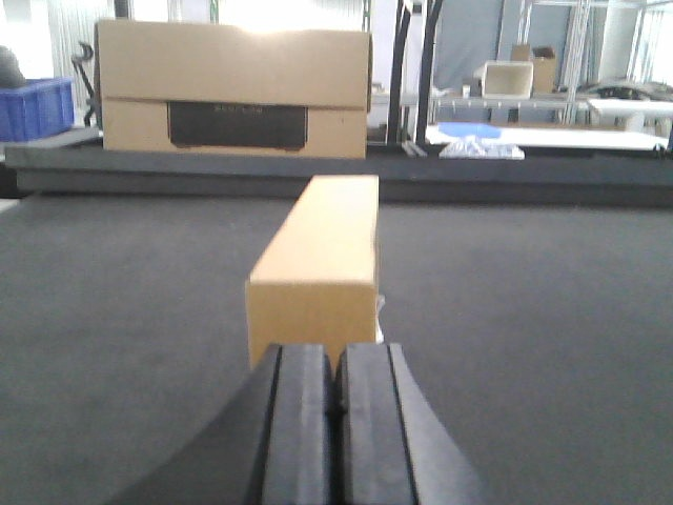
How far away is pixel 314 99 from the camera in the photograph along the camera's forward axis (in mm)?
922

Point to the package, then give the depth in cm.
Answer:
(314, 268), 22.7 cm

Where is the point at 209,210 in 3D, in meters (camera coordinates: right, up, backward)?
(-0.199, 0.036, -0.857)

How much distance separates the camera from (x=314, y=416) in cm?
9.3

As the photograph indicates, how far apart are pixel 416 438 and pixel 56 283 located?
1.904ft

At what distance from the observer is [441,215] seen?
2.901 ft

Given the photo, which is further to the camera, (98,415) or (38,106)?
(38,106)

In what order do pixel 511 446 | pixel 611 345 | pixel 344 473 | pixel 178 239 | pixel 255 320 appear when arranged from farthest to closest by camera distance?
pixel 178 239
pixel 611 345
pixel 511 446
pixel 255 320
pixel 344 473

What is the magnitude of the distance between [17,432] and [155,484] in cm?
34.3

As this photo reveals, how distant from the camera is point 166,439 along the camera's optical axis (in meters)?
0.346

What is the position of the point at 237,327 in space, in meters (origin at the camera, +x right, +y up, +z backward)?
(-0.088, -0.090, -0.489)

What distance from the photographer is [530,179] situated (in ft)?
3.117

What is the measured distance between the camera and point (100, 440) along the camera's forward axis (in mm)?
342

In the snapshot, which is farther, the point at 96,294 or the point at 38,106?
the point at 38,106

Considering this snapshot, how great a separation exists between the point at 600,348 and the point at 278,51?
2.238ft

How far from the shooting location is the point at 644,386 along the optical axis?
423 millimetres

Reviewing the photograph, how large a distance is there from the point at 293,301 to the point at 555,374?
0.313 m

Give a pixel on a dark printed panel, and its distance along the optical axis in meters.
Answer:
(238,125), 0.929 meters

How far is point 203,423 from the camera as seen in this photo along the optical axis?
36.2cm
